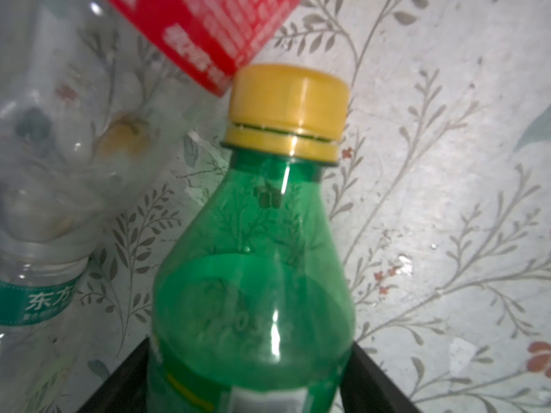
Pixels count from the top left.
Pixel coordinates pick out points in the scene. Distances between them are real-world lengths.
* **point-to-point distance the spot at pixel column 428, row 194–the spot at pixel column 21, row 258:** 14.8 cm
* **point-to-point distance the spot at pixel column 409, row 69–the spot at pixel column 74, row 14:** 13.2 cm
* **point-to-point distance the spot at pixel column 101, row 303–the spot at pixel column 34, row 341:** 3.6 cm
* **the spot at pixel column 21, row 258 depth from viewpoint:** 7.7 cm
* **the spot at pixel column 74, row 14/the spot at pixel column 101, row 303 closer to camera:** The spot at pixel column 74, row 14
* **depth at the spot at pixel column 34, row 341:** 9.1 cm
